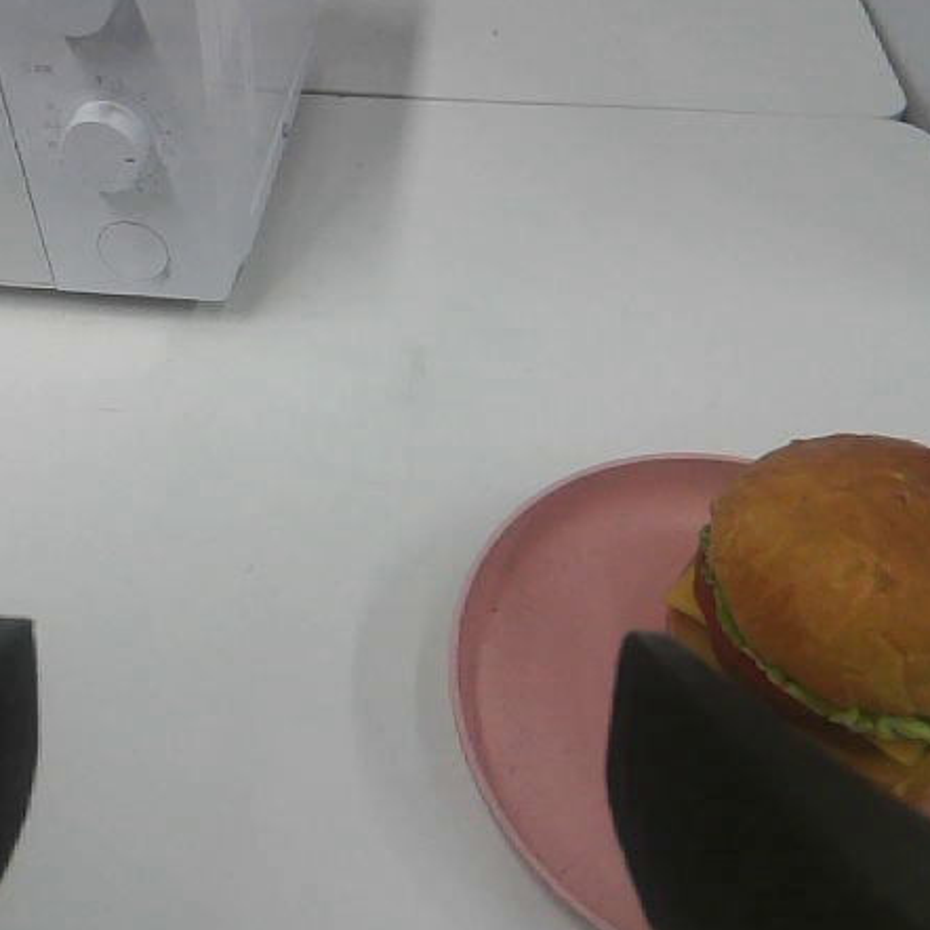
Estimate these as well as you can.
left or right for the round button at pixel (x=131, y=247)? Looks like left.
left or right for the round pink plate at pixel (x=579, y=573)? Looks like right.
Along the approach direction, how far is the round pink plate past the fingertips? 26.8 cm more.
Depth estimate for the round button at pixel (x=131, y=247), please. It's about 51.5 cm away.
